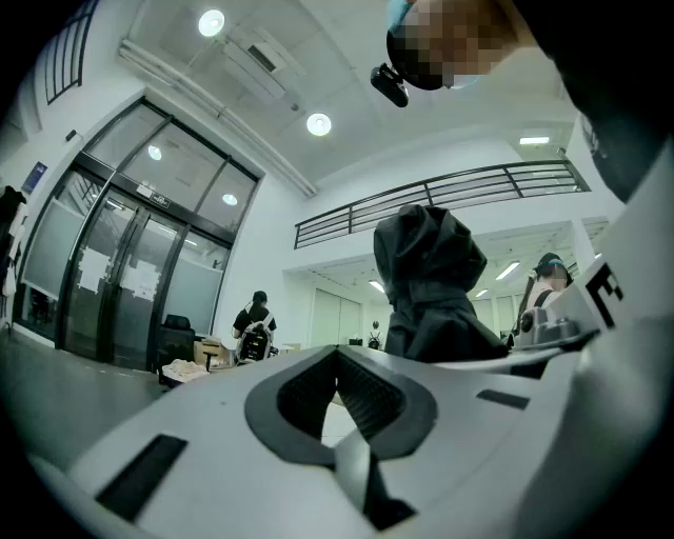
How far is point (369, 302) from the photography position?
6.48 metres

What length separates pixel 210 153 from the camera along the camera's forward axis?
2463 millimetres

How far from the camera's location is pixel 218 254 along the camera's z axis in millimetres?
2640

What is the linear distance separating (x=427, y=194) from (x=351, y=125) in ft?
7.07

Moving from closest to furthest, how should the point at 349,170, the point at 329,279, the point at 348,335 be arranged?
the point at 349,170, the point at 329,279, the point at 348,335

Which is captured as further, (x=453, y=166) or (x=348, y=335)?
(x=348, y=335)

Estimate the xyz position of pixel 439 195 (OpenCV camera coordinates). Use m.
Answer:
(1.683, -1.184, 2.175)

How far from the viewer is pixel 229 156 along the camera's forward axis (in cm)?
278.9

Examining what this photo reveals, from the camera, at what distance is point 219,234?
2612 millimetres

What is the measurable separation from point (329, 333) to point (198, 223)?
14.580 feet

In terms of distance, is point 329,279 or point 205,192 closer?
point 205,192

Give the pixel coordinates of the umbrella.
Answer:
[425, 283]

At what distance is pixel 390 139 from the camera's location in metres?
2.79

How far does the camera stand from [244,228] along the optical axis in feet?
9.29

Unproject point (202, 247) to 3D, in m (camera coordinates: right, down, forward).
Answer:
(-2.424, -0.370, 2.393)

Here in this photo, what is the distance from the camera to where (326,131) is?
2.71 meters

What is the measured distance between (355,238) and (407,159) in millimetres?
2140

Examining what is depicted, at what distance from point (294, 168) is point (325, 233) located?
6.234ft
